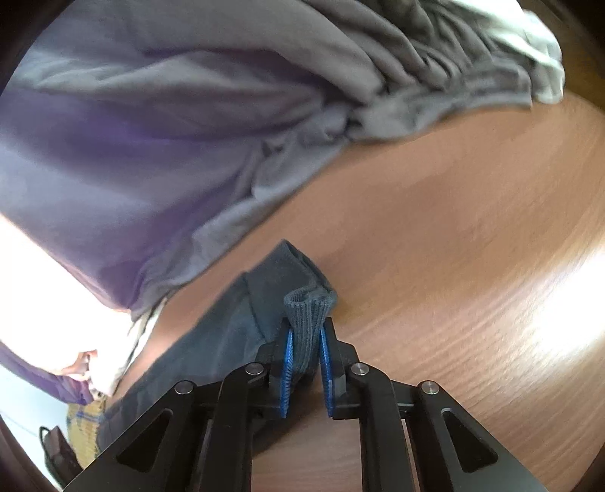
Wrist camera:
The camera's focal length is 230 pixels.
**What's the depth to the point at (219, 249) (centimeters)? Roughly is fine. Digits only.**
29

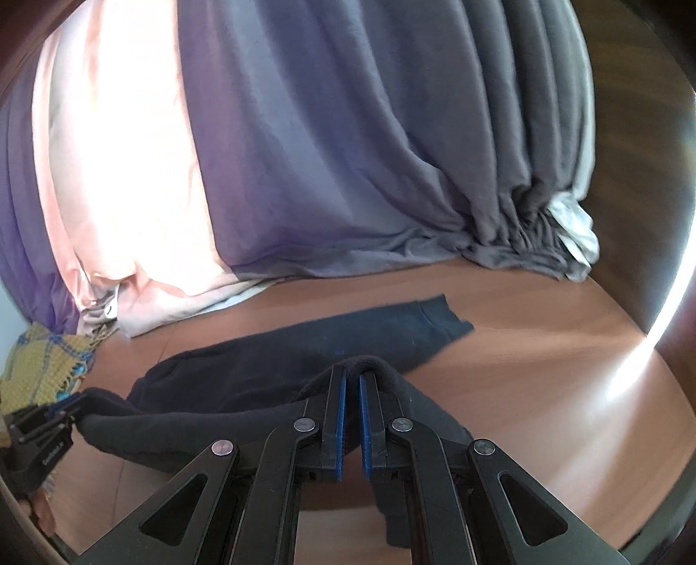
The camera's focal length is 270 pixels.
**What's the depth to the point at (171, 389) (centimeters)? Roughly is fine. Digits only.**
32

